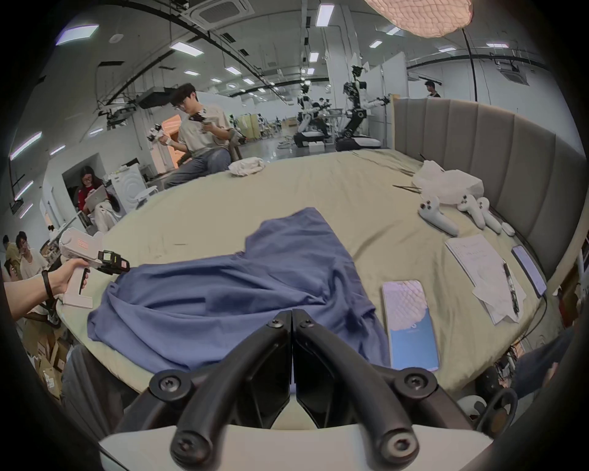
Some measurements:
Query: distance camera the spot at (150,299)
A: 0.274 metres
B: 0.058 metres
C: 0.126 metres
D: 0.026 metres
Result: A
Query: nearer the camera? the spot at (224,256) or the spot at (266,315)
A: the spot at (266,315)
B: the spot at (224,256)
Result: A
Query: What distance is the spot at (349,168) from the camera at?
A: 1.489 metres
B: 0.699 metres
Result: B
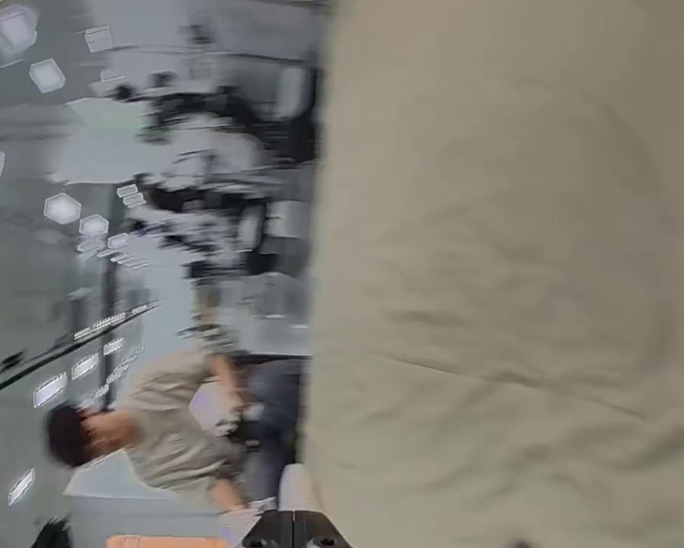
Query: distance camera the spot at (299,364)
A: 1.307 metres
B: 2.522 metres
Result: A
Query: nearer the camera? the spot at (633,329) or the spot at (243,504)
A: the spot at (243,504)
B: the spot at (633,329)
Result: B
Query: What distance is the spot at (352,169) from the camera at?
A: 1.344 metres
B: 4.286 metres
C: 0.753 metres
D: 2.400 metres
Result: C
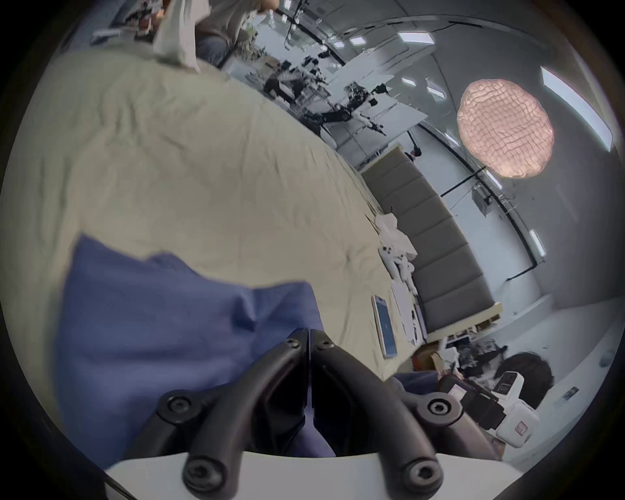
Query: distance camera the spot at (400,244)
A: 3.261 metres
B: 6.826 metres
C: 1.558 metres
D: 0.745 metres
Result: D
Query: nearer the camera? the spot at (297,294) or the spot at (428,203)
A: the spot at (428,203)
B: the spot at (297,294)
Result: B
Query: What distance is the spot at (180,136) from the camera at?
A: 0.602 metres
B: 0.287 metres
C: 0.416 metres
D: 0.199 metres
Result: D
